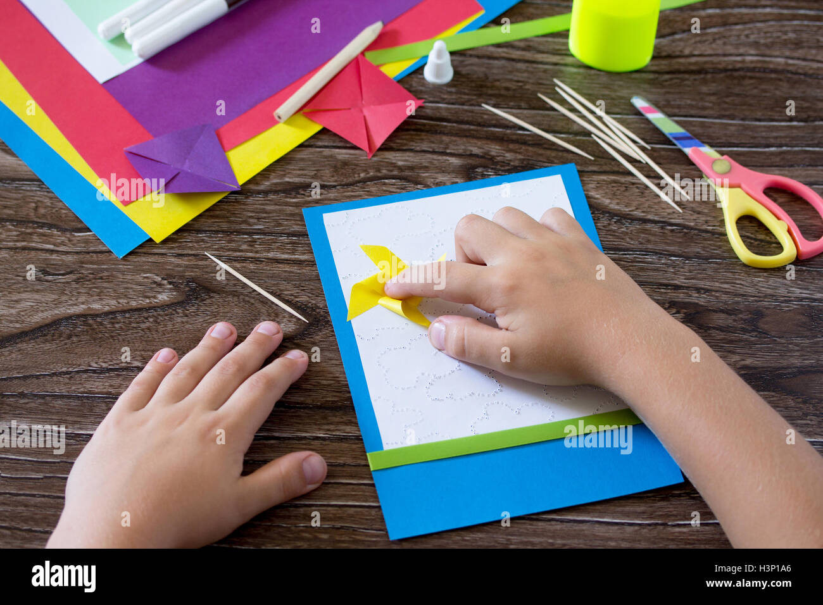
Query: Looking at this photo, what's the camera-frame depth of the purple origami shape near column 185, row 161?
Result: 601 mm.
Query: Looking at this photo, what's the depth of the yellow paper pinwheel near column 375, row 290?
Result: 567 mm.
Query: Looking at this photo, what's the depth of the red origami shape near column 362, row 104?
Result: 628 mm.
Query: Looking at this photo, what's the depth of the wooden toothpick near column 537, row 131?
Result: 626 mm.
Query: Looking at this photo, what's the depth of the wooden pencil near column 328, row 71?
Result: 634 mm.
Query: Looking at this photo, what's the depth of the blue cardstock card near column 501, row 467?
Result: 523 mm.
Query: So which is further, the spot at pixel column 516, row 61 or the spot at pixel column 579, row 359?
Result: The spot at pixel column 516, row 61.
